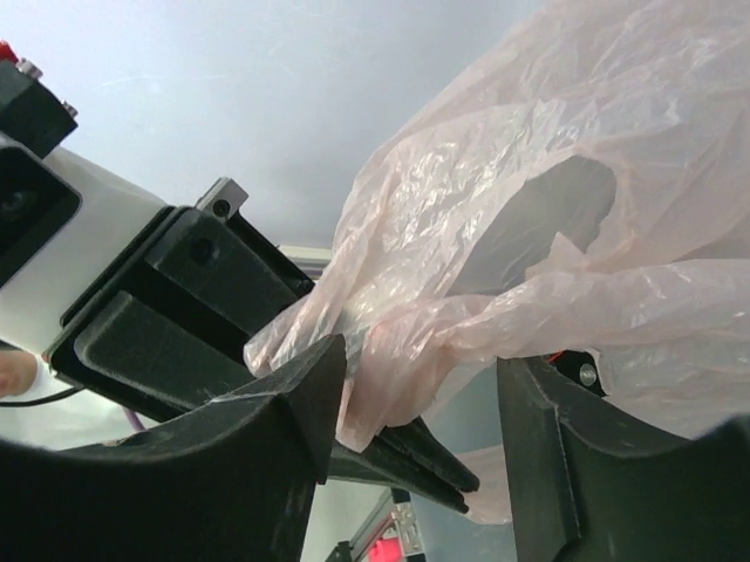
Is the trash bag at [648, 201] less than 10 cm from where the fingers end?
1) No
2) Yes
2
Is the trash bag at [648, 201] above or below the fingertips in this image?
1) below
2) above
2
